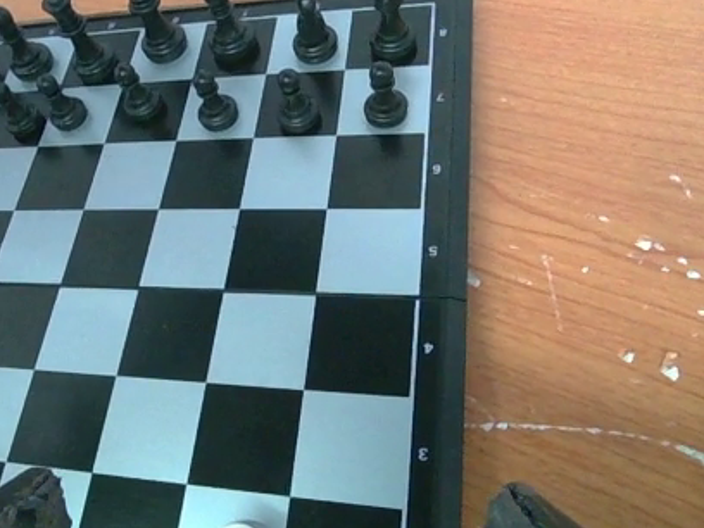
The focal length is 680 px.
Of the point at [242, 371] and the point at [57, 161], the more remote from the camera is the point at [57, 161].
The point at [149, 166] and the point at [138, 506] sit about 12.6 centimetres from each other.
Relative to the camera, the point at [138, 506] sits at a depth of 19.2 centimetres.
